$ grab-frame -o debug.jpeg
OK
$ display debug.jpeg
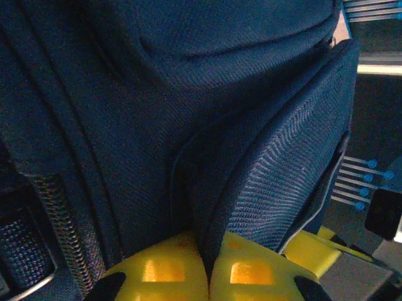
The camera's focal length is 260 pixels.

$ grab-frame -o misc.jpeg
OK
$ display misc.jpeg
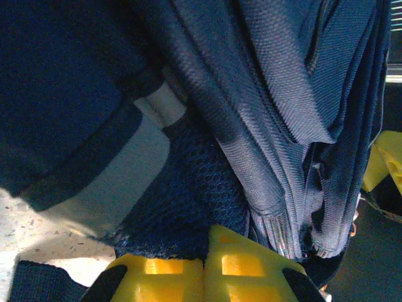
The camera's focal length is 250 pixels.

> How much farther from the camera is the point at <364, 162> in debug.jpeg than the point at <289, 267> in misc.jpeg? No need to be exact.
590 mm
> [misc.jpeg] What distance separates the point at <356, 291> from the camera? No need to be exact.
637 mm
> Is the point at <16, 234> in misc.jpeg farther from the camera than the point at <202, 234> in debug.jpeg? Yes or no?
yes
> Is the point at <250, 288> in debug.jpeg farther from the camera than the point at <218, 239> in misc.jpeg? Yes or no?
no
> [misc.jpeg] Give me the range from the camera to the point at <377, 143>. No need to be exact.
216 mm
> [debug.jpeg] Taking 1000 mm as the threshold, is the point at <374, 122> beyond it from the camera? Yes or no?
no
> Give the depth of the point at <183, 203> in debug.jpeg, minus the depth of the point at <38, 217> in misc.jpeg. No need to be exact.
-22 mm
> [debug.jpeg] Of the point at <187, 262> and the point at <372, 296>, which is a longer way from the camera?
the point at <372, 296>
